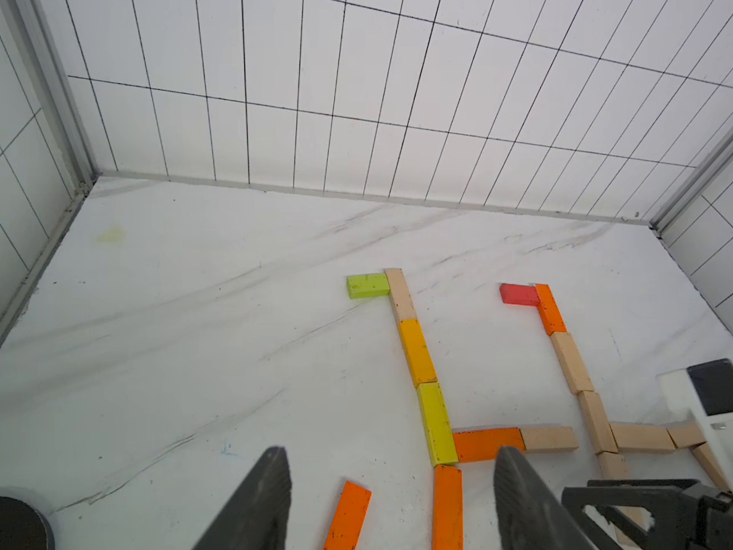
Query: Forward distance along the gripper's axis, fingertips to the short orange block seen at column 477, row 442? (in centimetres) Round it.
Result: 25cm.
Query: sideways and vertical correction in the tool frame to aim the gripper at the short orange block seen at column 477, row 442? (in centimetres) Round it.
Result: The gripper should go 11cm to the right and 31cm down.
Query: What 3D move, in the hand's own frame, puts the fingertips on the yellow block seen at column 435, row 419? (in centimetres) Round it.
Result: The TCP reaches the yellow block seen at column 435, row 419 after a tool-frame translation of 6cm to the right, 29cm down and 26cm forward.
